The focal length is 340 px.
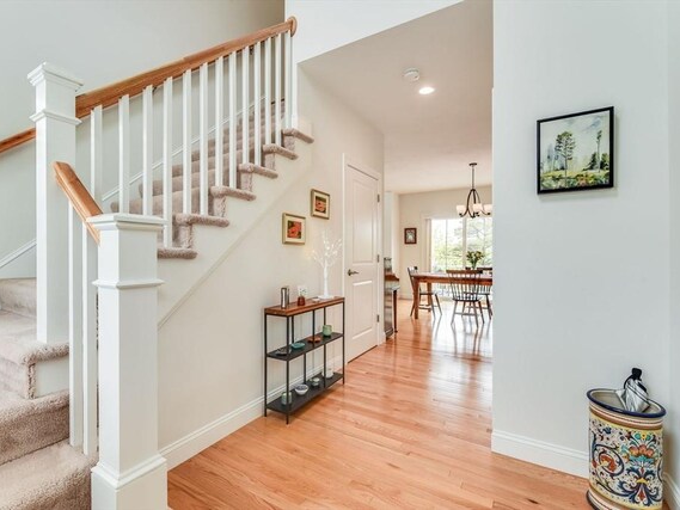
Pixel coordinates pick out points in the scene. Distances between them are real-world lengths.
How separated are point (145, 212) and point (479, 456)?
215 cm

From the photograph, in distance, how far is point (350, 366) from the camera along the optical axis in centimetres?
340

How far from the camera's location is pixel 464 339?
14.6 ft

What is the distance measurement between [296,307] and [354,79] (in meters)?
1.97

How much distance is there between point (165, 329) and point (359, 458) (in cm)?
124

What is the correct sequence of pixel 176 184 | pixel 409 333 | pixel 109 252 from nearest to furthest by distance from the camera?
pixel 109 252, pixel 176 184, pixel 409 333

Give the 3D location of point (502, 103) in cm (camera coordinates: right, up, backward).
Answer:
(90, 84, -197)

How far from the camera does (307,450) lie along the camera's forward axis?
1932mm

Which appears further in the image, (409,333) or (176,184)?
(409,333)

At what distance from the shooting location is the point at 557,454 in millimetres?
1827

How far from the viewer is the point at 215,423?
6.58ft

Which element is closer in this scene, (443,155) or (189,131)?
(189,131)

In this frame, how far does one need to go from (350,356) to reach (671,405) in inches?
94.3

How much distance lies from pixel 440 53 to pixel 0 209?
3.11m

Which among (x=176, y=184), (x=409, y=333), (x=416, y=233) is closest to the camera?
(x=176, y=184)

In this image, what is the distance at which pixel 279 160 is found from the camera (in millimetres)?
2477

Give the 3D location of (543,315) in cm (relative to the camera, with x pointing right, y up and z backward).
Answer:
(107, -32, -189)

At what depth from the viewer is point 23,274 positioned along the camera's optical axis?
2139 mm

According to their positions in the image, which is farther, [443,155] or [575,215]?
[443,155]

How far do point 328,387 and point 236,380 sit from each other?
833mm

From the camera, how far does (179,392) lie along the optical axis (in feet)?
5.92

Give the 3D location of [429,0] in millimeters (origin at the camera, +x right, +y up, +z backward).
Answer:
(545, 1563, -2146)

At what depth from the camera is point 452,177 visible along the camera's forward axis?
6797 mm
